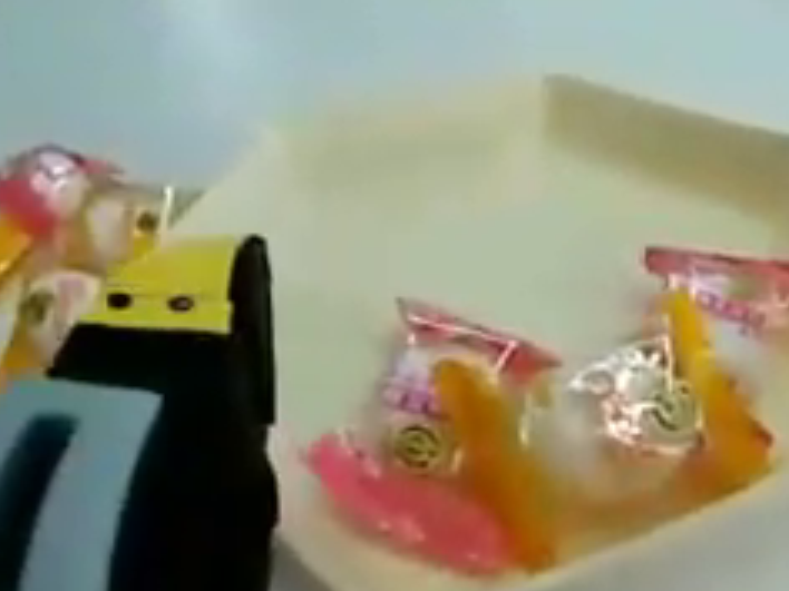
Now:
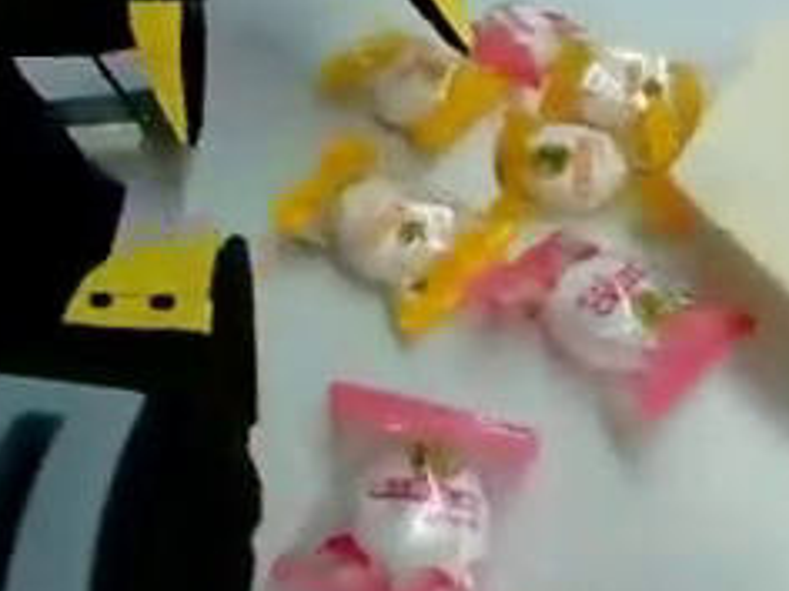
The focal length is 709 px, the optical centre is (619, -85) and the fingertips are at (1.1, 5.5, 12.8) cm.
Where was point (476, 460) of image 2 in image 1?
out of view
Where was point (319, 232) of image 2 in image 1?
out of view
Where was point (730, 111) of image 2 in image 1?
[177, 237]
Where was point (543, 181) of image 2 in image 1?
[33, 330]
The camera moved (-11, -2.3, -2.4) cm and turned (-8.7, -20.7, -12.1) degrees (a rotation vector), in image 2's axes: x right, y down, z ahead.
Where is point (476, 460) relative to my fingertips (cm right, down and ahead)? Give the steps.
In image 1: out of view, so can't triangulate
Depth: about 12.4 cm
Right of the camera: about -3.3 cm
Down from the camera: about 12.5 cm
From the fingertips = (right, down, depth) - fingertips = (-3.3, 12.5, 12.4) - (1.1, 5.5, 12.8) = (-4.4, 7.0, -0.4) cm
Would the fingertips close on that exact spot? no
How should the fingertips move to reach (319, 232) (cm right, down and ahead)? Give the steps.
In image 1: out of view, so can't triangulate
Depth: about 18.5 cm
Right of the camera: about -9.1 cm
Down from the camera: about 9.6 cm
From the fingertips = (right, down, depth) - fingertips = (-9.1, 9.6, 18.5) - (1.1, 5.5, 12.8) = (-10.2, 4.1, 5.7) cm
Would the fingertips close on that exact spot? no
